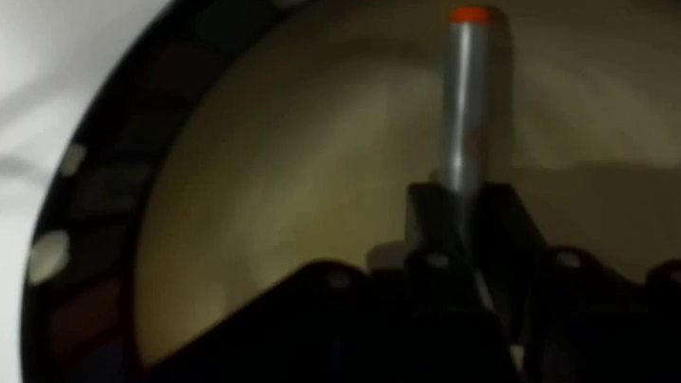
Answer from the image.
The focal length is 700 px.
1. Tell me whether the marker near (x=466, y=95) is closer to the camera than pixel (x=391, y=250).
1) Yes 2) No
1)
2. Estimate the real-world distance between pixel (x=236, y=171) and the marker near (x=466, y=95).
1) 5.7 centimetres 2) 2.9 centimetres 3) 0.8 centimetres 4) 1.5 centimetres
1)
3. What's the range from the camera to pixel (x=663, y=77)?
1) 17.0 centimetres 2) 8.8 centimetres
1)
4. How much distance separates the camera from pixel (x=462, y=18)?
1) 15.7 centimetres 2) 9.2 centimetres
1)
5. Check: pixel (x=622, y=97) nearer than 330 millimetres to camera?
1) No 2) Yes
2)
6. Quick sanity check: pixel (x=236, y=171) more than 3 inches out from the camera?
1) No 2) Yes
2)
